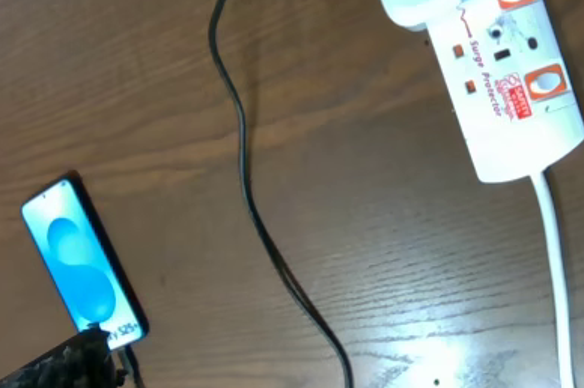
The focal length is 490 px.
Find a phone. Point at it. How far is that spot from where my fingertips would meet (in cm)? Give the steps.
Where the fingertips would meet: at (339, 355), depth ≈ 9.5 cm
Phone: at (59, 214), depth ≈ 43.5 cm
Forward = object depth − fingertip depth = 43.5 − 9.5 = 34.0 cm
Right of the fingertips ≈ -25.1 cm
Down from the fingertips ≈ -0.1 cm
Total distance = √(forward² + right² + down²) = √(34.0² + (-25.1)² + (-0.1)²) = 42.3 cm
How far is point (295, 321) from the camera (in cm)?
38.1
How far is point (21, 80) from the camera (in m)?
0.44
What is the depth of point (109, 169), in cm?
42.0
